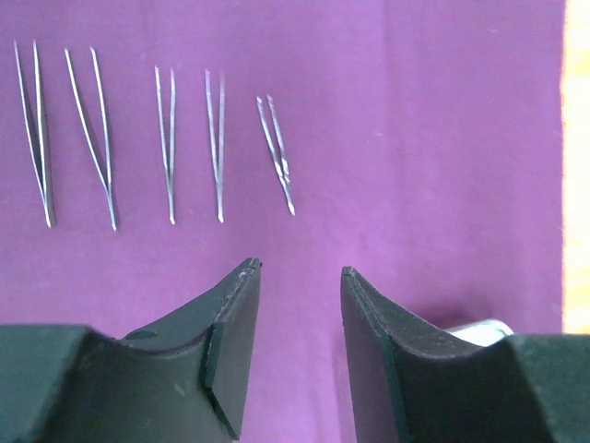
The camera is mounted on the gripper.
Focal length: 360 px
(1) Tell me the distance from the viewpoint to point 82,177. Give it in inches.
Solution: 10.7 in
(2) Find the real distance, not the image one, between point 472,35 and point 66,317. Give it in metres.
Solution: 0.439 m
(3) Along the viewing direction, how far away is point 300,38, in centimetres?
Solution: 30.5 cm
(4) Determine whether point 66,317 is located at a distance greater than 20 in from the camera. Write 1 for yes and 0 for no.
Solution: 0
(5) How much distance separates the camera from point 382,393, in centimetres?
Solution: 7.1 cm
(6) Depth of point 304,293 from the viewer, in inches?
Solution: 12.9 in
